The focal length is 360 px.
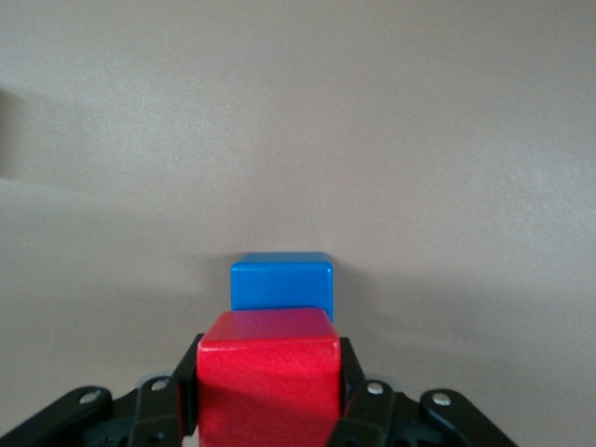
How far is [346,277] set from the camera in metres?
0.217

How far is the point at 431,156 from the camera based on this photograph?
0.702 feet

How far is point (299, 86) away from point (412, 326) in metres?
0.159

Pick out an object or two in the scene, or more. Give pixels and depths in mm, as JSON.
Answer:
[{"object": "small matte red cube", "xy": [268, 376], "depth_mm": 128}, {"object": "matte blue cube", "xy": [281, 279], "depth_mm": 171}]

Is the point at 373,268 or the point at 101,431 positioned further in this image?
the point at 373,268

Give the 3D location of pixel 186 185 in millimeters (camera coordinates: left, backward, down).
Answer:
(68, -215, -23)

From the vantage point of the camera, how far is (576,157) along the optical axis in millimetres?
213

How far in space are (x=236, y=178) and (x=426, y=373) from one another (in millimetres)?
166

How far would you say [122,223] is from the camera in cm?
21.6

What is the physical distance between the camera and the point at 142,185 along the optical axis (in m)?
0.215

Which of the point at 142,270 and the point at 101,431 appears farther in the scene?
the point at 142,270

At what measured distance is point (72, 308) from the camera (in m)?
0.219

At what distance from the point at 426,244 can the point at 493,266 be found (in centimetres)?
4.3

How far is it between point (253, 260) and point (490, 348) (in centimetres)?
15.5

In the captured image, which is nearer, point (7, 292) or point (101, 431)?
point (101, 431)

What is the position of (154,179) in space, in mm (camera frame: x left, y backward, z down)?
(88, -215, -27)

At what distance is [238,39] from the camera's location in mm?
212

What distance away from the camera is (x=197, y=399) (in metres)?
0.131
